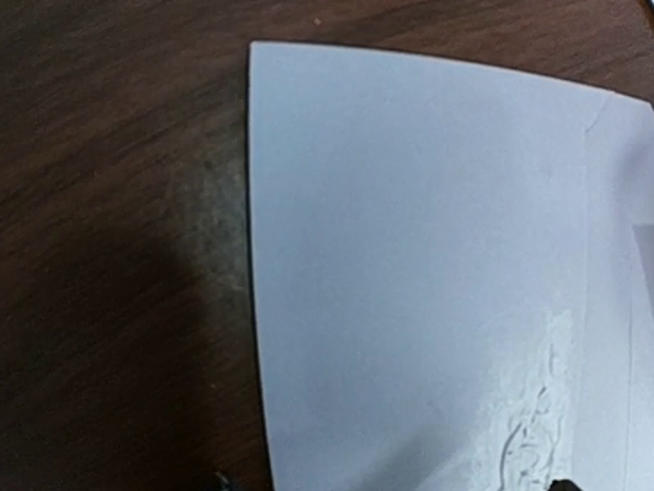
the envelope at (407,328) range from camera - 10.9 centimetres.
nearer to lens (the point at (621,356) / the point at (125,245)) - The point at (125,245).
the point at (647,96) distance to camera - 13.7 centimetres.
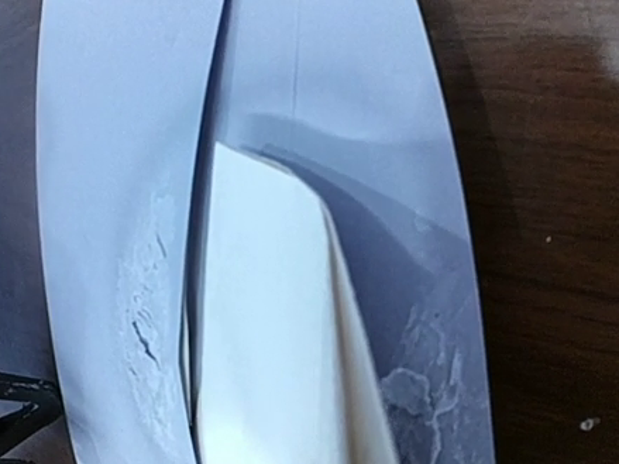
the letter at (268,395) range from camera - 10.7 centimetres.
nearer to lens (the point at (611,404) / the point at (164,343)) - The point at (611,404).
the point at (37,310) distance to camera - 17.7 centimetres.
